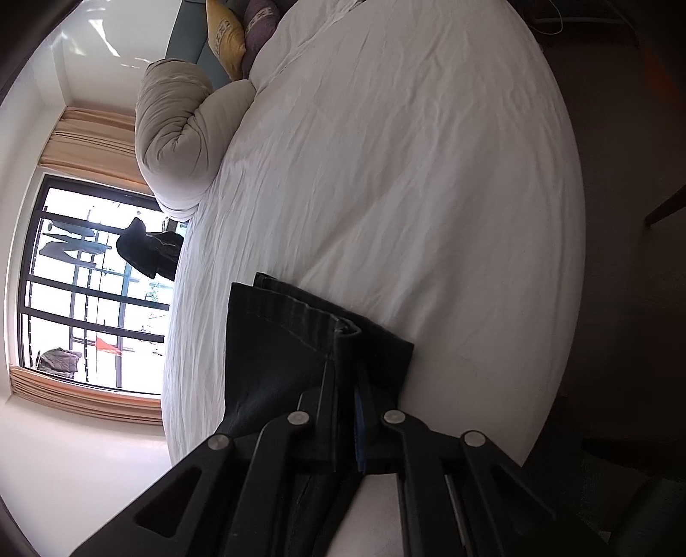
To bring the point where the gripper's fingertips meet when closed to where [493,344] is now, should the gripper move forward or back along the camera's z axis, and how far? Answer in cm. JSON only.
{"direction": "back", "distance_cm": 3.7}

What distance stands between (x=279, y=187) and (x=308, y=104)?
0.141 m

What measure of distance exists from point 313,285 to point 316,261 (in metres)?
0.019

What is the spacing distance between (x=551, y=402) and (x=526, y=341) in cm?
2.7

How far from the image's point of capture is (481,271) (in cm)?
10.1

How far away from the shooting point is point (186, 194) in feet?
2.890

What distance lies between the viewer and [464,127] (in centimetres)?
11.4

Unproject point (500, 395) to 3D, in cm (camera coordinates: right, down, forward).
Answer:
(6.1, 3.9, 8.5)

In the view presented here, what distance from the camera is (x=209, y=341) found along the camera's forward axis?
393 mm

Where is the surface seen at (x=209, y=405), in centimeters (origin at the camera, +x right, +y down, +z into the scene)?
(-21.0, 17.2, 34.9)

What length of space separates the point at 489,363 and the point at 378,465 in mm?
59

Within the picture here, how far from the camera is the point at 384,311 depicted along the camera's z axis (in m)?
0.136

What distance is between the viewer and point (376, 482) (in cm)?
11.4

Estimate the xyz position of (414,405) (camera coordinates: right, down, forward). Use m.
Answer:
(0.033, 0.051, 0.112)

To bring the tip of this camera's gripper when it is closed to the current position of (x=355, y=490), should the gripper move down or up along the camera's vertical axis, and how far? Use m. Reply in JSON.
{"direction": "down", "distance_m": 0.077}

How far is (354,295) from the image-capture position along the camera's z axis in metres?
0.156

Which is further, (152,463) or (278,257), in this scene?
(152,463)

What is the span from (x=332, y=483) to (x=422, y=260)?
13.5 centimetres

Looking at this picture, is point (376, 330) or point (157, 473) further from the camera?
point (157, 473)

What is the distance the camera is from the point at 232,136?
773 millimetres

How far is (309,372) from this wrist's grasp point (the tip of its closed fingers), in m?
0.045

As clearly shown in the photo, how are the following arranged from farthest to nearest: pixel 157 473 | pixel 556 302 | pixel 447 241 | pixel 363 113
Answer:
pixel 157 473 > pixel 363 113 > pixel 447 241 > pixel 556 302

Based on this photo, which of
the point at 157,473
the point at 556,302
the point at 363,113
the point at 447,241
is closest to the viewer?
the point at 556,302

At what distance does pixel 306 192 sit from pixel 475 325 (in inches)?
7.45

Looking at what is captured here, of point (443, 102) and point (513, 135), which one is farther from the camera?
point (443, 102)

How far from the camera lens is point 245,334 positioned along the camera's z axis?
23.3 centimetres

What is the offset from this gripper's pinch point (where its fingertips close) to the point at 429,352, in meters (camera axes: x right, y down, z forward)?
(0.038, -0.011, -0.016)
